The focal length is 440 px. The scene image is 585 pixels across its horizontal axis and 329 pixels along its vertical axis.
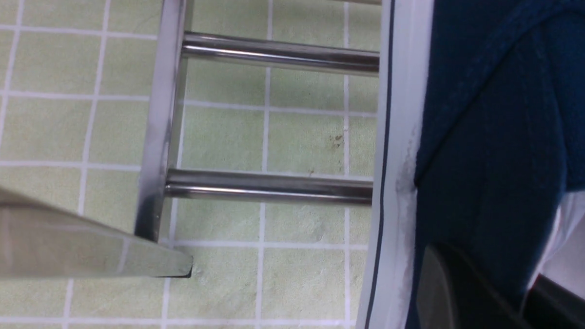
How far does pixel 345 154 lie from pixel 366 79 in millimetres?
50

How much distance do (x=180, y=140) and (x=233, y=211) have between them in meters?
0.051

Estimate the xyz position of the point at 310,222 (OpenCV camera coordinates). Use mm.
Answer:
(10, 32, 245)

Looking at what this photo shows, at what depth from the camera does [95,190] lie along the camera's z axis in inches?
9.23

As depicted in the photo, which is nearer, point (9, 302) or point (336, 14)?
point (9, 302)

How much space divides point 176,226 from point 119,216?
0.098ft

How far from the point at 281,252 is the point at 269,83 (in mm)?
100

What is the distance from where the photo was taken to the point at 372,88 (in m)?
0.270

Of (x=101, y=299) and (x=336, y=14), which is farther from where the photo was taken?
(x=336, y=14)

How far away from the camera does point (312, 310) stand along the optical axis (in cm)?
23.3

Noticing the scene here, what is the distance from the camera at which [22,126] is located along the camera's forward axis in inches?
9.36

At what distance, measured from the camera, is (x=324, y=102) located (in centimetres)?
26.4

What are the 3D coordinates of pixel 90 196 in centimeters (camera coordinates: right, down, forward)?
(-10.7, 1.7, 23.3)

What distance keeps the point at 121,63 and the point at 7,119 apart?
6.7cm

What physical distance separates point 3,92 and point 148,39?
0.273 feet

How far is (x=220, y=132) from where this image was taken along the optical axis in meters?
0.252

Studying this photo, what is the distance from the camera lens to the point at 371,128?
264mm

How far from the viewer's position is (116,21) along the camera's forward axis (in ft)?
0.850

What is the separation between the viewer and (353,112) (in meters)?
0.265

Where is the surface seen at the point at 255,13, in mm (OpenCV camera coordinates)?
(-23, -93, 273)
